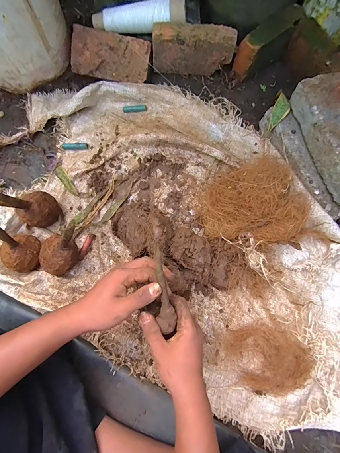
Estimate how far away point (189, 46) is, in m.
0.619
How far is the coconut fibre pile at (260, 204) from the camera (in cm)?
55.4
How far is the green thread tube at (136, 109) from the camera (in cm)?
66.6
